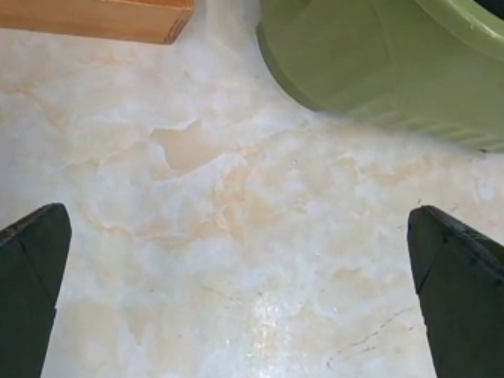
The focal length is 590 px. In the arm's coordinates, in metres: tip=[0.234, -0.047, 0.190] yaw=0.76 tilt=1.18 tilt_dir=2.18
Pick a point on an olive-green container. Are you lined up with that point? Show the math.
Olive-green container: pixel (369, 33)
Spot straight below the gripper: (131, 272)
Error right in the picture ≈ 0.082 m
Error up in the picture ≈ 0.097 m
Picture right, in the arm's axes = (cos(yaw), sin(yaw)) = (cos(0.76), sin(0.76)) = (0.725, 0.689)
Picture up, in the arm's axes = (-sin(yaw), cos(yaw)) = (-0.689, 0.725)
Move = error right × picture right + error up × picture up = 0.082 × (0.725, 0.689) + 0.097 × (-0.689, 0.725) = (-0.007, 0.127) m
Target = tip + move = (0.234, -0.047) + (-0.007, 0.127) = (0.227, 0.080) m
Length of the move = √((-0.007)² + 0.127²) = 0.127 m
Lined up (within 0.02 m)? 0.127 ≥ 0.02, so no
